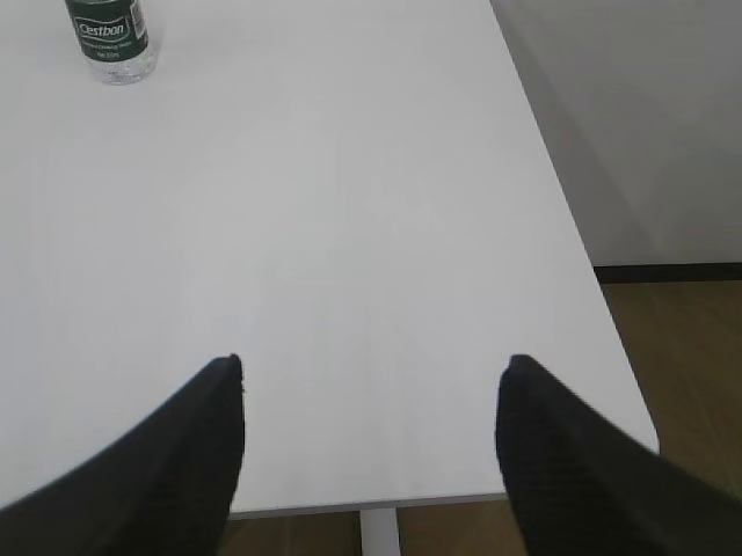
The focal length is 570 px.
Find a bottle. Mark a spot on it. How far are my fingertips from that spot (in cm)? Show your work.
Where the fingertips would meet: at (368, 375), depth ≈ 12.1 cm
Bottle: at (119, 52), depth ≈ 49.0 cm
Ahead = object depth − fingertip depth = 49.0 − 12.1 = 36.9 cm
Right of the fingertips ≈ -21.5 cm
Down from the fingertips ≈ -20.0 cm
Total distance = √(ahead² + right² + down²) = √(36.9² + (-21.5)² + (-20.0)²) = 47.2 cm
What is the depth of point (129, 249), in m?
0.406
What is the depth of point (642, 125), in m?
0.896
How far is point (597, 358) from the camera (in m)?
0.383
